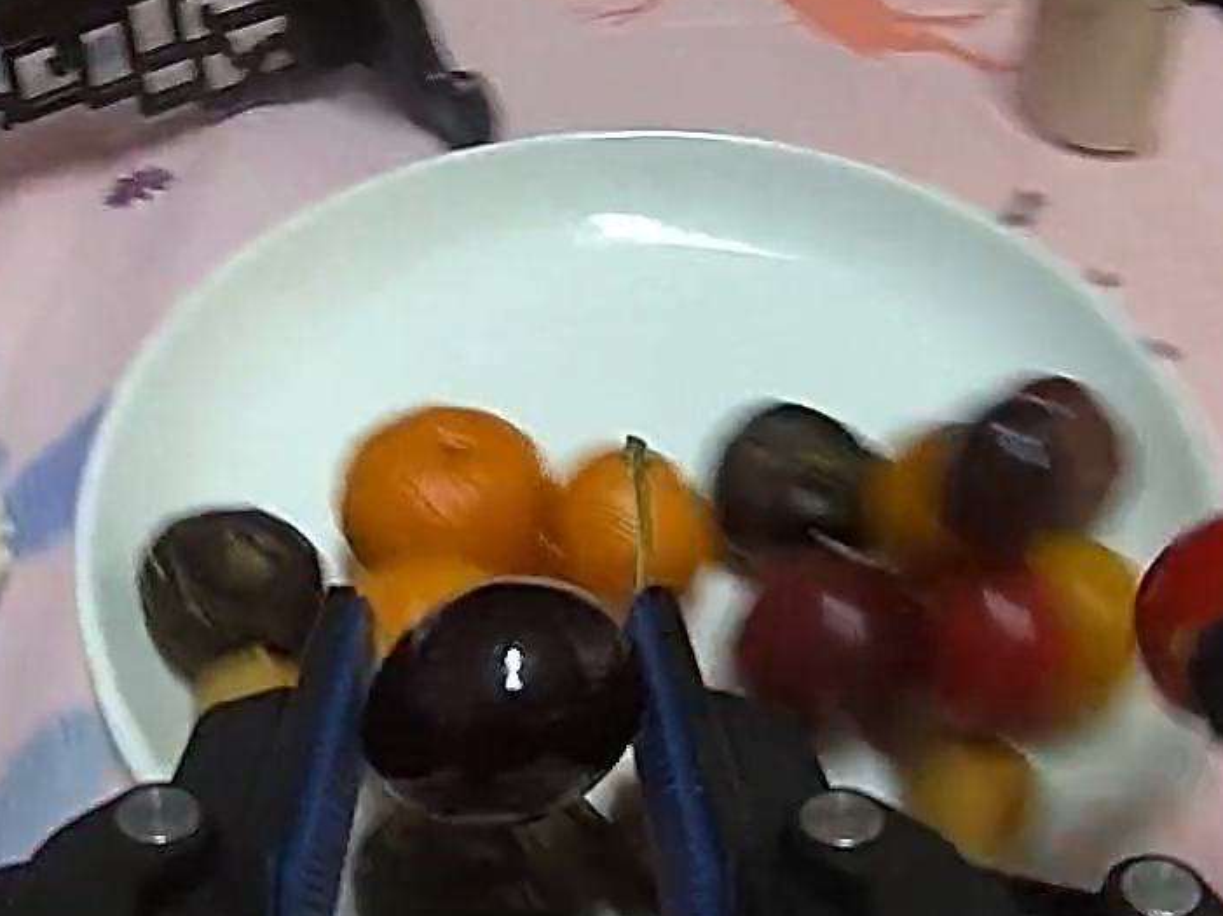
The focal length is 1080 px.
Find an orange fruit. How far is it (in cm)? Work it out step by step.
Pixel: (440, 482)
Edges: (341, 482), (548, 494)
Apparent span = √((548 - 341)² + (494 - 482)²) = 207 px
True span ≈ 4.1 cm
Distance from the camera = focal length × true span / apparent span = 1080 × 4.1 / 207 = 21.4 cm
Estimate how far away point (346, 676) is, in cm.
10.5
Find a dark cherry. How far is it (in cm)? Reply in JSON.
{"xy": [508, 702], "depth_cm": 10.4}
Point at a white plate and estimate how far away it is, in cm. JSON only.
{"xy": [585, 285], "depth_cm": 30.1}
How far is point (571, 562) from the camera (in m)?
0.203
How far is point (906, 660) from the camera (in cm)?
17.6
